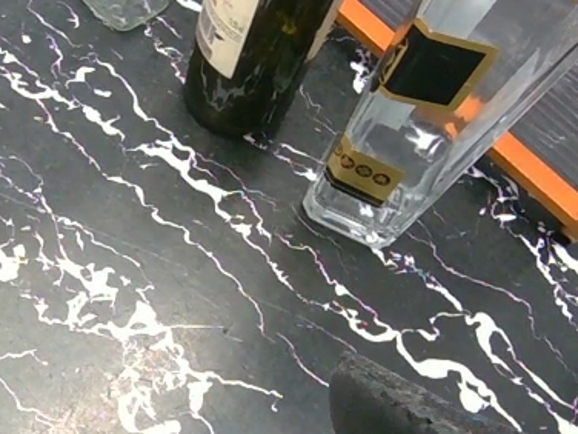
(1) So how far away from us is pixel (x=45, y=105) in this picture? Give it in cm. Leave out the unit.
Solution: 42.0
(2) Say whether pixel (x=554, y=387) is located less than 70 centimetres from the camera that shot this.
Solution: Yep
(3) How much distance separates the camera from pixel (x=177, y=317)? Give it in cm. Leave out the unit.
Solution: 37.5
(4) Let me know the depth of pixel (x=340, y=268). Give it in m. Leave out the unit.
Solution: 0.427
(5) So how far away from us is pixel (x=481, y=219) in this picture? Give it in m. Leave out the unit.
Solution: 0.481
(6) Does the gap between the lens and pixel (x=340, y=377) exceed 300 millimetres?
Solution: Nope
